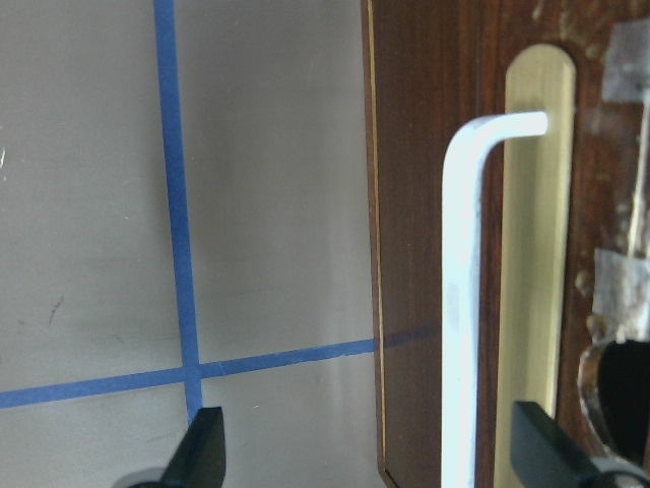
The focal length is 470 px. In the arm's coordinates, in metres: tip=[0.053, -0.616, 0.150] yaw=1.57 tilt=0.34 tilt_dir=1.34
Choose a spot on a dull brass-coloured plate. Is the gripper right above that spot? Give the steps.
Dull brass-coloured plate: pixel (531, 305)
Where the gripper would land: (270, 293)
Error right in the picture ≈ 0.065 m
Error up in the picture ≈ 0.032 m, after correcting for the viewing angle (in raw pixels, the point is below the landing spot)
Picture right, in the arm's axes = (cos(yaw), sin(yaw)) = (cos(1.57), sin(1.57)) = (0.001, 1.000)
Picture up, in the arm's axes = (-sin(yaw), cos(yaw)) = (-1.000, 0.001)
Move = error right * picture right + error up * picture up = 0.065 * (0.001, 1.000) + 0.032 * (-1.000, 0.001) = (-0.032, 0.065) m
Target = tip + move = (0.053, -0.616) + (-0.032, 0.065) = (0.021, -0.551) m
Distance to move = sqrt((-0.032)^2 + 0.065^2) = 0.072 m
Lined up (within 0.02 m)? 0.072 >= 0.02, so no
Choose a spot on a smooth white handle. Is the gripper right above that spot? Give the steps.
Smooth white handle: pixel (463, 305)
Where the gripper would land: (270, 293)
Error right in the picture ≈ 0.036 m
Error up in the picture ≈ 0.035 m, after correcting for the viewing angle (in raw pixels, the point is below the landing spot)
Picture right, in the arm's axes = (cos(yaw), sin(yaw)) = (cos(1.57), sin(1.57)) = (0.001, 1.000)
Picture up, in the arm's axes = (-sin(yaw), cos(yaw)) = (-1.000, 0.001)
Move = error right * picture right + error up * picture up = 0.036 * (0.001, 1.000) + 0.035 * (-1.000, 0.001) = (-0.035, 0.036) m
Target = tip + move = (0.053, -0.616) + (-0.035, 0.036) = (0.018, -0.580) m
Distance to move = sqrt((-0.035)^2 + 0.036^2) = 0.050 m
Lined up (within 0.02 m)? 0.050 >= 0.02, so no
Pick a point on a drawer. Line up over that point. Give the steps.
Drawer: pixel (591, 192)
Where the gripper would land: (270, 293)
Error right in the picture ≈ 0.067 m
Error up in the picture ≈ 0.074 m
Picture right, in the arm's axes = (cos(yaw), sin(yaw)) = (cos(1.57), sin(1.57)) = (0.001, 1.000)
Picture up, in the arm's axes = (-sin(yaw), cos(yaw)) = (-1.000, 0.001)
Move = error right * picture right + error up * picture up = 0.067 * (0.001, 1.000) + 0.074 * (-1.000, 0.001) = (-0.074, 0.067) m
Target = tip + move = (0.053, -0.616) + (-0.074, 0.067) = (-0.021, -0.549) m
Distance to move = sqrt((-0.074)^2 + 0.067^2) = 0.100 m
Lined up to begin with (within 0.02 m)? 0.100 >= 0.02, so no
